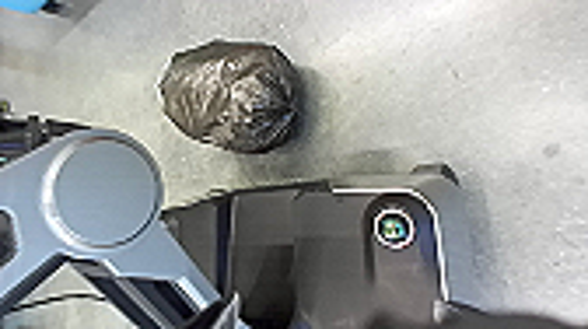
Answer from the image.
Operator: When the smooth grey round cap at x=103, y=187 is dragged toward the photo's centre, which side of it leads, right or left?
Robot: right
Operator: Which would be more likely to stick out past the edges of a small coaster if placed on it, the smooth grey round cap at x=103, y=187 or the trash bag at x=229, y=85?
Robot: the trash bag
